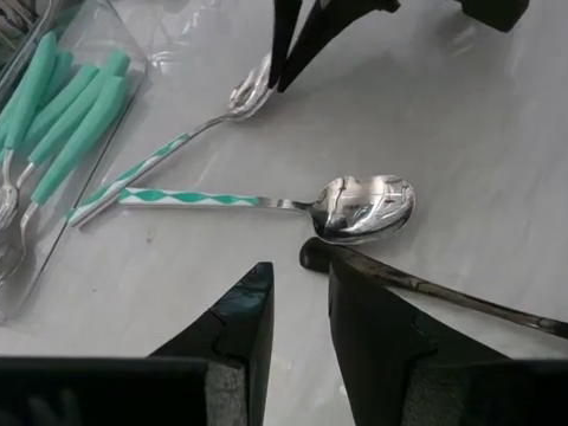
- The spot at column 218, row 65 vs the spot at column 246, row 207, which is nearer the lens?
A: the spot at column 246, row 207
B: the spot at column 218, row 65
- A
- Find the distance between the spot at column 249, row 185 and the camera.
A: 92.7 centimetres
B: 45.7 centimetres
C: 22.5 centimetres
D: 11.1 centimetres
- C
- In terms of depth, which comes first from the camera: the spot at column 1, row 79 or the spot at column 449, row 294?
A: the spot at column 1, row 79
B: the spot at column 449, row 294
- B
- Does the spot at column 327, row 137 fall at a range of less than 10 centimetres from the camera?
A: No
B: Yes
- A
- Report the depth value at the spot at column 205, row 84.
A: 27.6 centimetres
B: 14.1 centimetres
- A
- How far apart are the spot at column 1, row 79 and the spot at column 449, row 294 in real space, point to point?
A: 24.5 centimetres
B: 41.1 centimetres
- B
